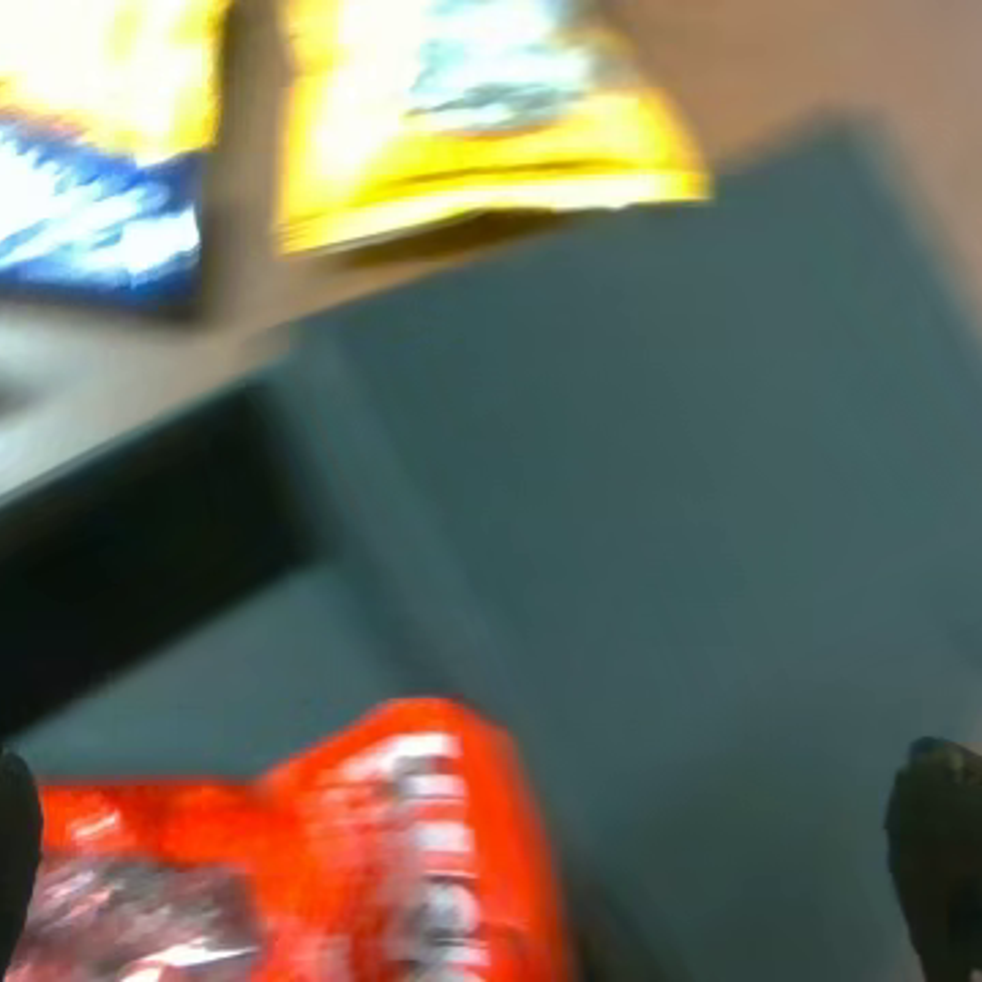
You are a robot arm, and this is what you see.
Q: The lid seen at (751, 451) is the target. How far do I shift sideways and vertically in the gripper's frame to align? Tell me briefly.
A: Shift 9.3 cm to the right and 3.6 cm down.
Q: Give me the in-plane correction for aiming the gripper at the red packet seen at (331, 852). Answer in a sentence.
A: Move 2.7 cm to the left and 8.0 cm down to align with the red packet seen at (331, 852).
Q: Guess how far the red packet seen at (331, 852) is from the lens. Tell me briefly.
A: Depth: 19.1 cm.
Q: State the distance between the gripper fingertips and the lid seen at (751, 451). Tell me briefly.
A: 21.5 cm away.
